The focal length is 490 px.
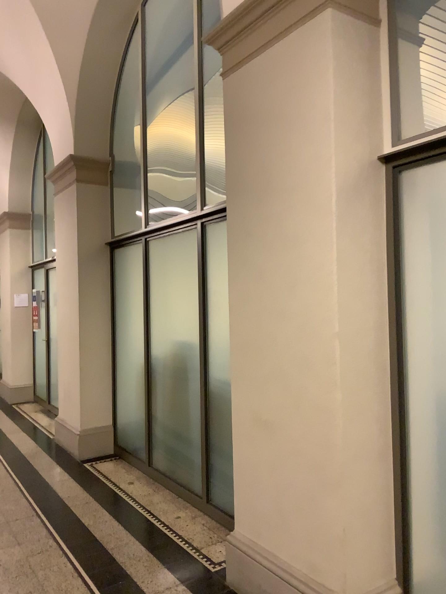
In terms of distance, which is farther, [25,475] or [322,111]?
[25,475]

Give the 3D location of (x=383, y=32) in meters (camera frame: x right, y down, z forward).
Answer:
(0.73, -1.16, 2.23)

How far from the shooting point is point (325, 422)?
216cm

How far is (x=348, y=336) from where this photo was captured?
2.14m

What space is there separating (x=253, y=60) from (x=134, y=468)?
3.59m

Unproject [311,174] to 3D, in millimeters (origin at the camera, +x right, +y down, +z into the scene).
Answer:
(396, -517, 2195)

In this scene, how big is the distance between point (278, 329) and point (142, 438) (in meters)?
2.81

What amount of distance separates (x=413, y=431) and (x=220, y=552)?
1.47 metres

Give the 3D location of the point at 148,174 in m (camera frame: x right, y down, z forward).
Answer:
(-0.65, -1.04, 4.40)

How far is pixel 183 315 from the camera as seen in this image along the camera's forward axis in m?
3.93

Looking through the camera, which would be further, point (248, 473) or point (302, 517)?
point (248, 473)

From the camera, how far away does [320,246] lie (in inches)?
85.6

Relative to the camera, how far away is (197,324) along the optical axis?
12.0 ft

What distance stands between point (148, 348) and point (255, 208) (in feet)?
7.41

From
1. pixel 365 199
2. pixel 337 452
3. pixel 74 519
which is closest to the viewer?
pixel 337 452

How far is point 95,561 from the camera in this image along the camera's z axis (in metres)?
2.95

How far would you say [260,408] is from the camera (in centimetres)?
251

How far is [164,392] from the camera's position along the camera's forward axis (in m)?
4.26

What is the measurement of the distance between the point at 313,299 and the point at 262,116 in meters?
0.98

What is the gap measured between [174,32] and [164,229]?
5.24 feet

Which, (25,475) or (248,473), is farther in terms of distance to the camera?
(25,475)

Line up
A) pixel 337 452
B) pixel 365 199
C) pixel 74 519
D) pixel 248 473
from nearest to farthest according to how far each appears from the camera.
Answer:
pixel 337 452
pixel 365 199
pixel 248 473
pixel 74 519

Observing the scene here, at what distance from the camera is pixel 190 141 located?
12.5ft
